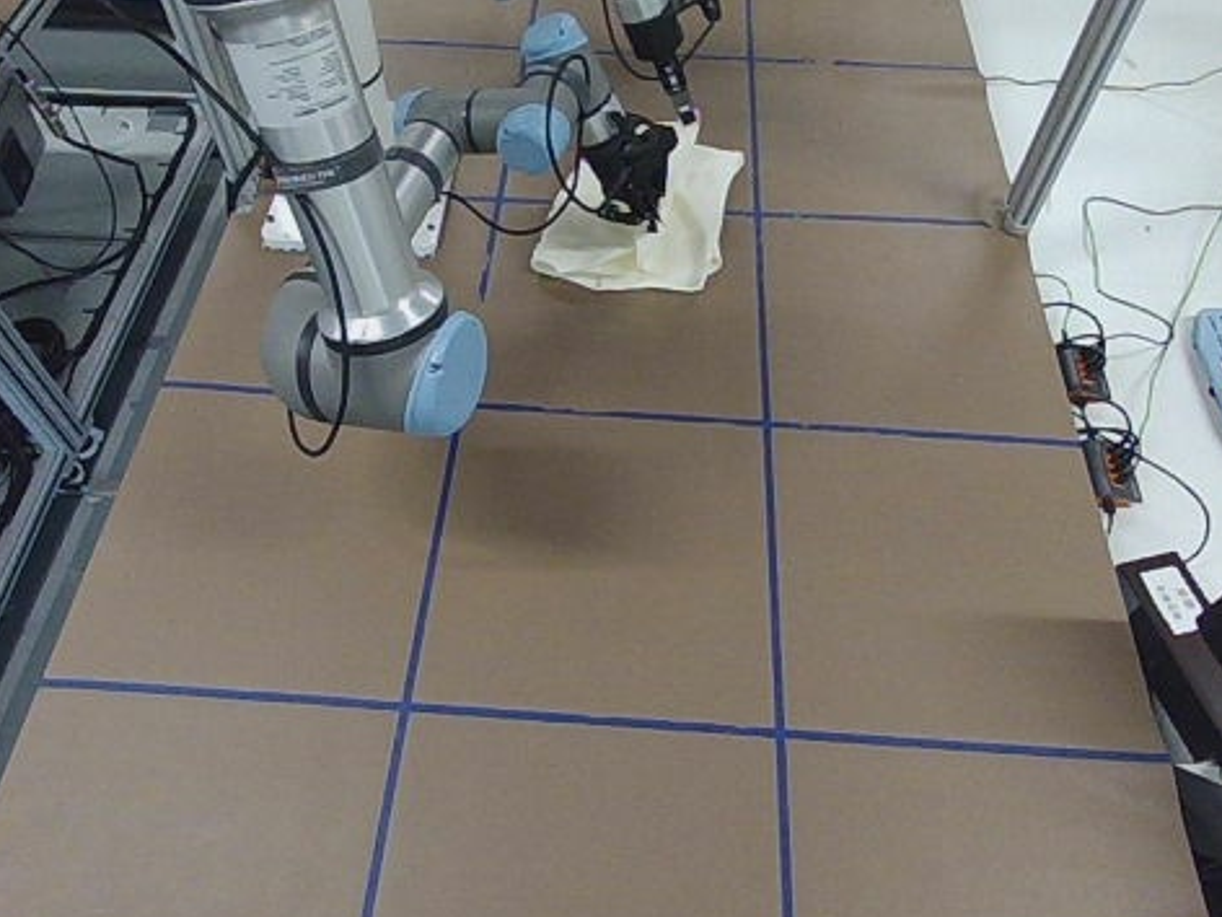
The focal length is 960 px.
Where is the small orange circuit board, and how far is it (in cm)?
(1083, 366), 138.0 cm
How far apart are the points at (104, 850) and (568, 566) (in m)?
0.548
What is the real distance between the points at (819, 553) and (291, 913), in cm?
67.5
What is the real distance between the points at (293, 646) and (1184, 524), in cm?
114.6
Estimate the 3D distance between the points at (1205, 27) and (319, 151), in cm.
201.1
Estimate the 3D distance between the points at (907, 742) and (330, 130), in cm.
81.4
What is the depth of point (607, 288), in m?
1.367
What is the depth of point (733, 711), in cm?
102.0
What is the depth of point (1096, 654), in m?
1.057
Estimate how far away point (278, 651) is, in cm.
105.9
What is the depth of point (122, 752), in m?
0.999
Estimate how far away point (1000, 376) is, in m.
1.286
